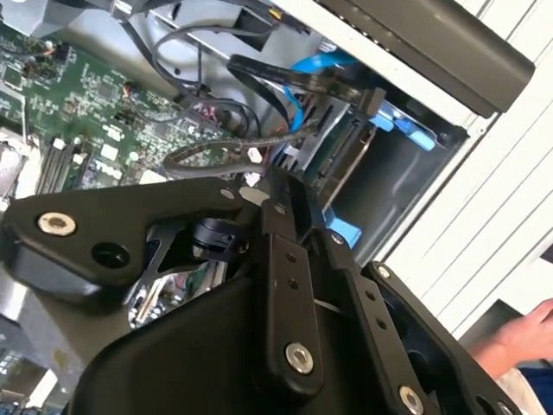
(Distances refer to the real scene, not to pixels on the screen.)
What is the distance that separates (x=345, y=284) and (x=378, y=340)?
2.2 centimetres

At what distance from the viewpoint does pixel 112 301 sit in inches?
2.68

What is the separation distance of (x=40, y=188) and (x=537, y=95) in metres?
0.505

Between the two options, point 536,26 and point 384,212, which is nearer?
point 384,212

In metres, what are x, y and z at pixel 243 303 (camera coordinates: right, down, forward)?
(-0.008, 0.023, 0.082)

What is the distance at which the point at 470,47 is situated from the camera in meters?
0.176

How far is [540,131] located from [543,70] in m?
0.061

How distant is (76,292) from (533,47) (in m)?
0.413

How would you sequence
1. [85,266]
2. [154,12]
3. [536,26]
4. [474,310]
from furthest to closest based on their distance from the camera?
[474,310]
[536,26]
[154,12]
[85,266]

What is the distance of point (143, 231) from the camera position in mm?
80

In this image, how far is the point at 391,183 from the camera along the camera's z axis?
0.825ft

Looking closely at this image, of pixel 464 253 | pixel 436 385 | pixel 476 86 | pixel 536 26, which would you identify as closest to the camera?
pixel 436 385

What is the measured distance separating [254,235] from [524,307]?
656 mm

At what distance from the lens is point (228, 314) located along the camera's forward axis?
0.077m

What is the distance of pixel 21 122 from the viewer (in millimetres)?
326

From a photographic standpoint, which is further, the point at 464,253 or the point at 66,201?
the point at 464,253

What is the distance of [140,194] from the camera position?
9.1 cm

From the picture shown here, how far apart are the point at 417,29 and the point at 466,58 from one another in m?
0.031

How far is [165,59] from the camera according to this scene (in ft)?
1.057

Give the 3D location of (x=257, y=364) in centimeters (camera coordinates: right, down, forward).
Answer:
(-0.3, 3.0, 6.5)

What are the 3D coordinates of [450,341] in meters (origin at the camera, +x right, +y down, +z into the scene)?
(0.049, 0.038, 0.096)

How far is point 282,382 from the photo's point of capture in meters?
0.060

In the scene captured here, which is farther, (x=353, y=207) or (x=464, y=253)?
(x=464, y=253)
